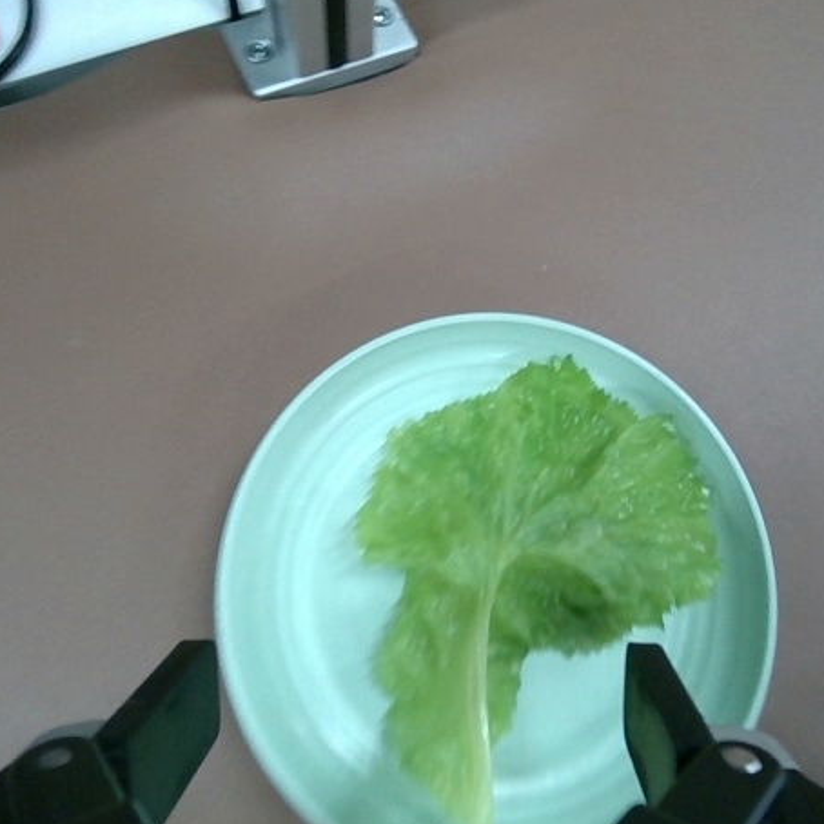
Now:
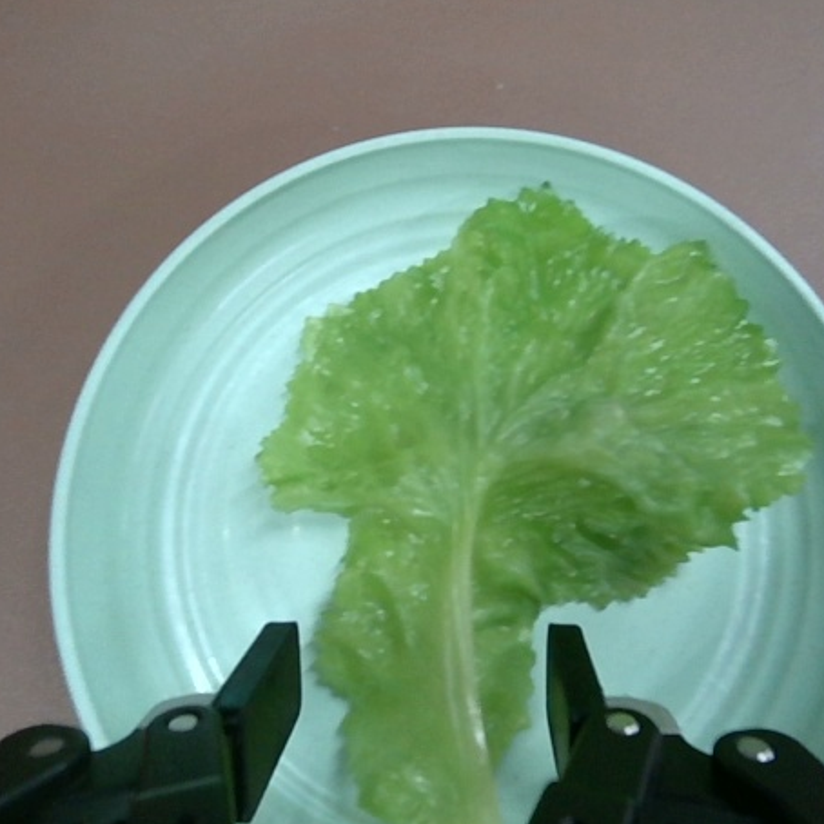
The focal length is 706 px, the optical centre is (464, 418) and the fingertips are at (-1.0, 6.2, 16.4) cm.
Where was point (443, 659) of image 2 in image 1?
[466, 679]
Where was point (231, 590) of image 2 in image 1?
[320, 612]
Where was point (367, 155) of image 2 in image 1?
[451, 325]
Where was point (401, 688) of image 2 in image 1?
[433, 695]
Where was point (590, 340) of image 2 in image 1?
[585, 472]
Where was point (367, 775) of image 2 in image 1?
[405, 750]
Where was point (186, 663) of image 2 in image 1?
[288, 656]
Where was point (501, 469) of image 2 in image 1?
[516, 557]
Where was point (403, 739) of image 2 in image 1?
[432, 728]
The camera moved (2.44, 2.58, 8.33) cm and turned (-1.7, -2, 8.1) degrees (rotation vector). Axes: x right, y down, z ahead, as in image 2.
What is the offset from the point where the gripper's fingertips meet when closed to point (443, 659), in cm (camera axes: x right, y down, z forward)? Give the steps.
In image 1: (466, 679)
Lens distortion: small
With the camera's turn undone = (466, 679) rotated by (1.7, 2, -8.1) degrees = (525, 651)
Parallax in x = 525 - 443 = 82 px
Pixels from centre = 525 - 464 = 61 px
Depth = (focal length * move right - pixels from centre * move ahead) / parallax = (706 * 2.44 - 61 * 8.33) / 82 = (1722.64 - 508.13) / 82 = 1214.51 / 82 = 14.8 cm
Right of the camera = (x - centre x) * depth / focal length = (443 - 464) * 14.8 / 706 = -0.4 cm
Down from the camera = (y - centre y) * depth / focal length = (659 - 418) * 14.8 / 706 = 5.1 cm
Offset = (right, down, depth) - fingertips = (-0.4, 5.1, 14.8) - (-1.0, 6.2, 16.4) = (0.6, -1.1, -1.6) cm
If I closed now, would that point be between the fingertips? maybe
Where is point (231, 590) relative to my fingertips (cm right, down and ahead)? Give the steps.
In image 1: (320, 612)
Lens distortion: small
With the camera's turn undone = (320, 612) rotated by (1.7, 2, -8.1) degrees = (373, 605)
Parallax in x = 373 - 231 = 142 px
Pixels from centre = 373 - 464 = -91 px
Depth = (focal length * move right - pixels from centre * move ahead) / parallax = (706 * 2.44 - (-91) * 8.33) / 142 = (1722.64 - (-758.03)) / 142 = 2480.67 / 142 = 17.5 cm
Right of the camera = (x - centre x) * depth / focal length = (231 - 464) * 17.5 / 706 = -5.8 cm
Down from the camera = (y - centre y) * depth / focal length = (590 - 418) * 17.5 / 706 = 4.3 cm
Offset = (right, down, depth) - fingertips = (-5.8, 4.3, 17.5) - (-1.0, 6.2, 16.4) = (-4.8, -1.9, 1.1) cm
If I closed now, would that point be between the fingertips? no
